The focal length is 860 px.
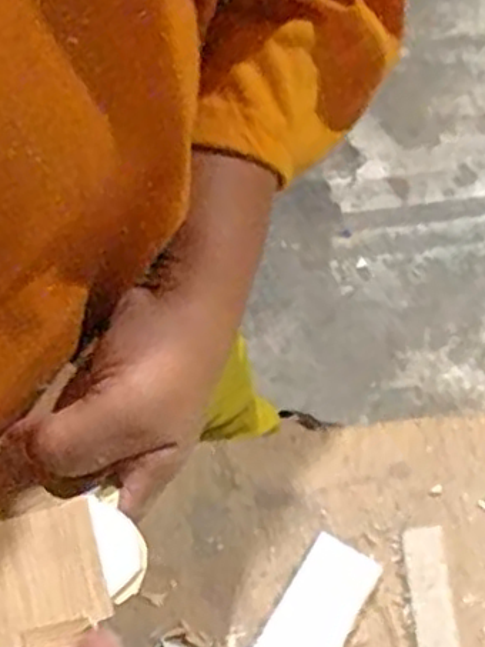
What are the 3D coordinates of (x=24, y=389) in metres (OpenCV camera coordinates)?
(-0.081, 0.025, 0.318)

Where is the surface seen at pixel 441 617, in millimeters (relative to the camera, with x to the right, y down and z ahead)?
(100, 146, 413)

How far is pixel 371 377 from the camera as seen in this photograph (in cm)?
132.3

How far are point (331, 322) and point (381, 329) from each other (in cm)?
7.8

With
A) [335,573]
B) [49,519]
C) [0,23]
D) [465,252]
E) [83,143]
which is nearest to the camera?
[0,23]

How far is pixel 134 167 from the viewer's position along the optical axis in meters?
0.287

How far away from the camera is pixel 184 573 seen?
41.9cm

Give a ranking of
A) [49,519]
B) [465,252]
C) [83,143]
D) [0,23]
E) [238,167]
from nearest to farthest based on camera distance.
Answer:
[0,23]
[83,143]
[49,519]
[238,167]
[465,252]

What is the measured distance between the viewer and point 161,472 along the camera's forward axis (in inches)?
12.25

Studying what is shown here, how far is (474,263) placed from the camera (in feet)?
4.572

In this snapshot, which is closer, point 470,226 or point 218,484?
point 218,484

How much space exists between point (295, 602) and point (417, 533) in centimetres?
7.1

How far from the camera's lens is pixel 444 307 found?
136.4cm

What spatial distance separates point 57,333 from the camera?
0.314 metres

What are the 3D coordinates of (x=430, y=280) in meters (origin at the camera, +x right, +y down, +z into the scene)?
(0.297, -0.065, 1.380)

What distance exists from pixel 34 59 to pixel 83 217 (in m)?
0.055

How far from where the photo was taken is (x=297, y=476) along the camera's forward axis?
0.439 meters

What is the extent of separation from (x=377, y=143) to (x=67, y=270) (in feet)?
3.964

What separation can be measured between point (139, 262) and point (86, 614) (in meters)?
0.125

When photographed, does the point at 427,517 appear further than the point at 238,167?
Yes

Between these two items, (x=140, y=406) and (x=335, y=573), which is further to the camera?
(x=335, y=573)

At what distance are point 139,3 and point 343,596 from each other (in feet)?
0.925

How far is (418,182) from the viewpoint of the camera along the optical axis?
56.53 inches
